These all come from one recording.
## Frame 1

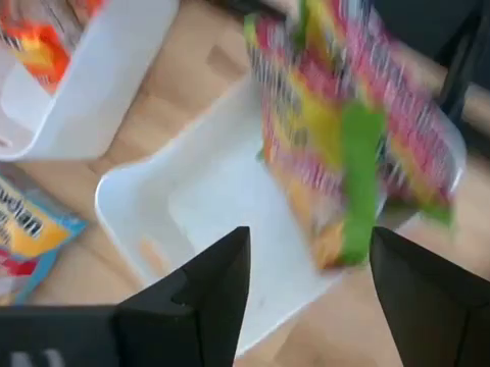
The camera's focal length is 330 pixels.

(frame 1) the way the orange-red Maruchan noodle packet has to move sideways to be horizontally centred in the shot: right.
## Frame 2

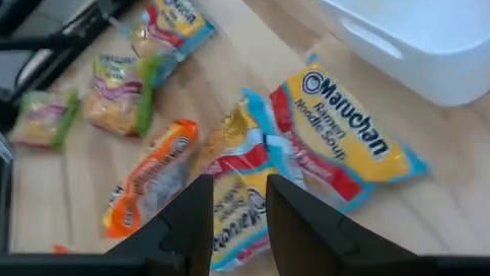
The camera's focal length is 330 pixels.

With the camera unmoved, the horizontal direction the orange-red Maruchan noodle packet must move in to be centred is right.
